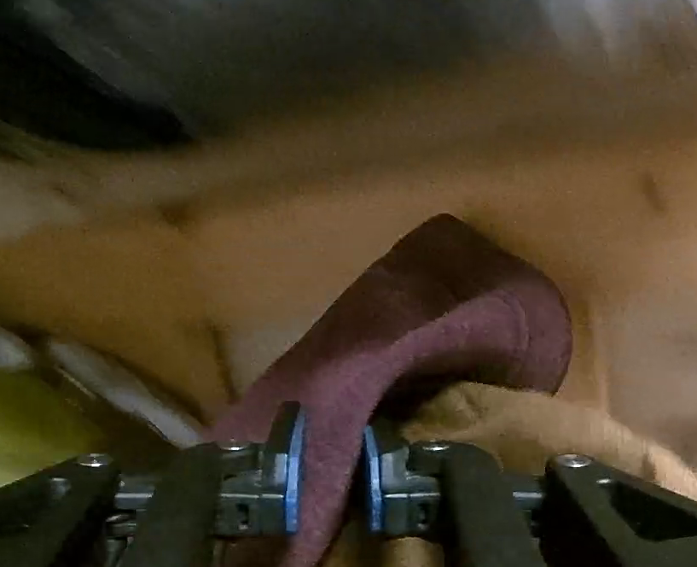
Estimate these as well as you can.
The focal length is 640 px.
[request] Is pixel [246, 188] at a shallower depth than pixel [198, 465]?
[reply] Nope
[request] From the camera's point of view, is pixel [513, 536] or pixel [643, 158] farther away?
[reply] Pixel [643, 158]
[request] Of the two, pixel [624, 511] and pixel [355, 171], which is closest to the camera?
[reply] Pixel [624, 511]
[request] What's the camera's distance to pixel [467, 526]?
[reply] 0.072 metres
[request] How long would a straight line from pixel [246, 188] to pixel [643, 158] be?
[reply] 0.136 metres
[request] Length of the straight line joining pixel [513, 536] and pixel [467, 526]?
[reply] 0.006 metres
